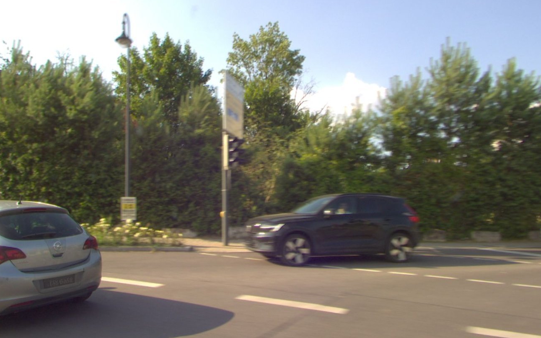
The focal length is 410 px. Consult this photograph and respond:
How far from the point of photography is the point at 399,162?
15.8 metres

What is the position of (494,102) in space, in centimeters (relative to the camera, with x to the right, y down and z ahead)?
(795, -226, 1576)

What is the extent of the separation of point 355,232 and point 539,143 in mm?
11737

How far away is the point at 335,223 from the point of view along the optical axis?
9.54 m

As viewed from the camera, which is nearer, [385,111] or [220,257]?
[220,257]

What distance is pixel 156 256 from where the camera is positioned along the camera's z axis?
1038cm

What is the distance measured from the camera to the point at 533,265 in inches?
405

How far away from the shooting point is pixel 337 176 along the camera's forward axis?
15.0 meters

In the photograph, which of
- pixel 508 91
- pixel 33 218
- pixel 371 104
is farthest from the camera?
pixel 508 91

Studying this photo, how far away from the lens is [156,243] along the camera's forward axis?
37.9 feet

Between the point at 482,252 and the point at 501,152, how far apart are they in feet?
17.9

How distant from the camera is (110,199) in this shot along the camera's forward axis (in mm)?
14555

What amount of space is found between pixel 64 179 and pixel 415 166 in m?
13.2

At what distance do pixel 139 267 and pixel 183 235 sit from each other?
5.77 m

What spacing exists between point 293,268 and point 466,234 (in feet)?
34.2

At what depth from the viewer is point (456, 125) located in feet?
53.0

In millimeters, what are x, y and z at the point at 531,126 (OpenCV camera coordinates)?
(9868, -1507, 16851)

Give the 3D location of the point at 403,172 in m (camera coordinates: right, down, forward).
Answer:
(4.80, 0.15, 15.59)

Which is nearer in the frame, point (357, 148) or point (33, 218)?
point (33, 218)

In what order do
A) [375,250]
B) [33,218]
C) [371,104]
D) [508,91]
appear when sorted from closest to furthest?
1. [33,218]
2. [375,250]
3. [371,104]
4. [508,91]

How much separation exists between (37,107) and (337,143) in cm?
1073

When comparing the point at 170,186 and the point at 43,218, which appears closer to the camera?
the point at 43,218

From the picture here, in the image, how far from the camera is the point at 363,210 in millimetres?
11162
